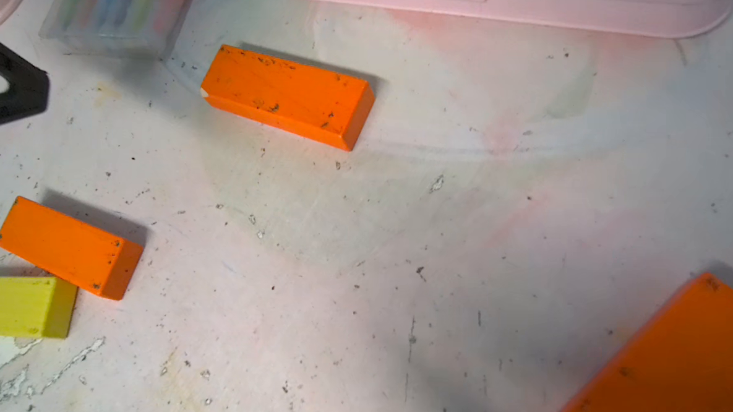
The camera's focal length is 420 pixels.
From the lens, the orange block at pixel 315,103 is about 0.197 meters away.
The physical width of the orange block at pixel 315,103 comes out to 0.032 meters.
